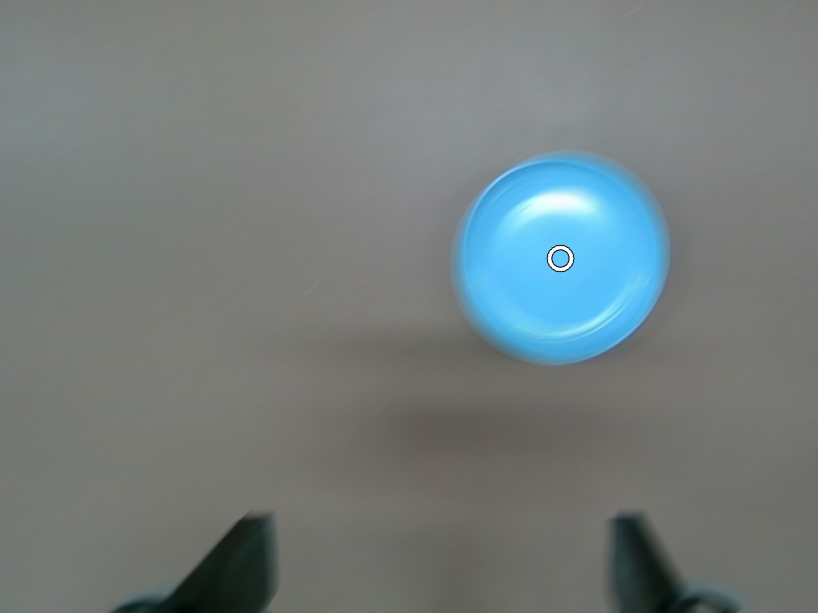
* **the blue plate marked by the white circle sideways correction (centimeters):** right: 9.0
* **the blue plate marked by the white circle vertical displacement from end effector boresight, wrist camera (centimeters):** up: 7.9
